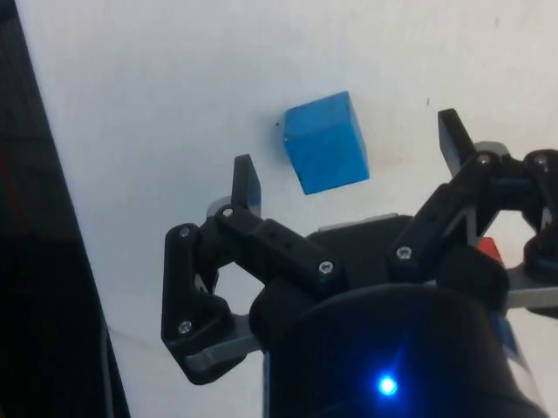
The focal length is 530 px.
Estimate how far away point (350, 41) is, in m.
0.370
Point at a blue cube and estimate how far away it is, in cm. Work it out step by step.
Position in the image: (324, 144)
Edge pixels: (311, 102), (337, 186)
Size in pixels = √((337 − 311)² + (186 − 102)²) = 88 px
True size ≈ 6.6 cm
Depth = focal length × true size ÷ size in pixels = 530 × 6.6 ÷ 88 = 39.8 cm
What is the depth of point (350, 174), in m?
0.375
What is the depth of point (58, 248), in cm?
148.2
